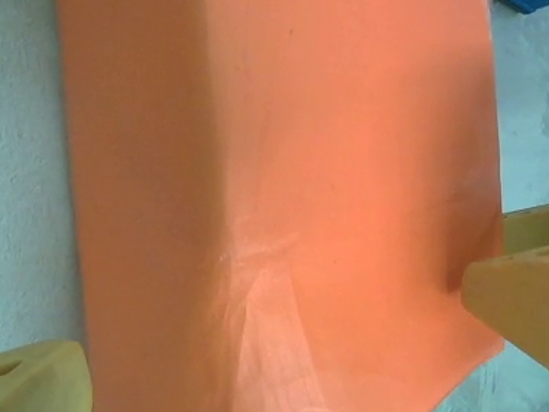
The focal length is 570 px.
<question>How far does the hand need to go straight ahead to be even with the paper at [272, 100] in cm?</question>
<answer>~6.2 centimetres.</answer>
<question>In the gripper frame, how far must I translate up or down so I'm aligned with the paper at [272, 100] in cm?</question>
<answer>Up by 2.2 centimetres.</answer>
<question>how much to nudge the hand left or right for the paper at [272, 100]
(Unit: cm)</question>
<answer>Left by 1.4 centimetres.</answer>
